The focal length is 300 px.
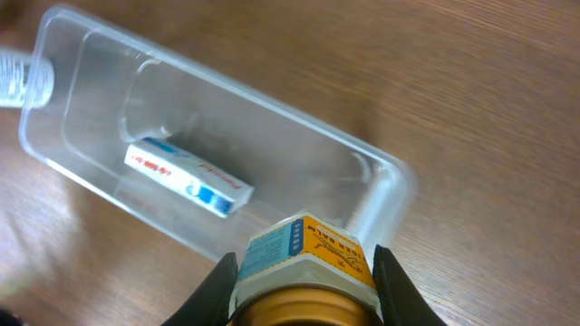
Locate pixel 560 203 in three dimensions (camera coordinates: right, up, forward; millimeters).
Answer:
(246, -37, 262)

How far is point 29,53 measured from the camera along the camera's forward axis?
0.37 metres

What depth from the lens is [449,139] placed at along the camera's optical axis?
10.87 inches

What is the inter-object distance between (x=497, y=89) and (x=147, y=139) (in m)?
0.34

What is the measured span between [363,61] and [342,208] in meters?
0.15

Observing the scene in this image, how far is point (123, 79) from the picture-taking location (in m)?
0.35

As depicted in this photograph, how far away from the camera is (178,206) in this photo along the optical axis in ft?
1.15

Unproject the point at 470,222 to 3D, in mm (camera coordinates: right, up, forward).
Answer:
(176, -58, 281)

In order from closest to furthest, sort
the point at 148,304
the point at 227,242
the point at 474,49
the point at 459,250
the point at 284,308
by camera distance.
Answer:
1. the point at 284,308
2. the point at 474,49
3. the point at 459,250
4. the point at 227,242
5. the point at 148,304

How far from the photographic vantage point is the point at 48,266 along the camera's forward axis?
0.41 m

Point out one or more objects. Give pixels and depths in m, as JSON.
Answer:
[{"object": "blue-and-yellow label", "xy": [304, 246], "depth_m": 0.074}]

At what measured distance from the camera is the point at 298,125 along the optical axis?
30.6cm

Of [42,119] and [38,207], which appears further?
[38,207]

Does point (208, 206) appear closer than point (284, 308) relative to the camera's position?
No

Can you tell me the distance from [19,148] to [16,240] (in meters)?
0.13

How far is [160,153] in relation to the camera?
0.29 meters

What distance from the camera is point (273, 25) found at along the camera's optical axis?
300 millimetres

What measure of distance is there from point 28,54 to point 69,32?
14.4cm
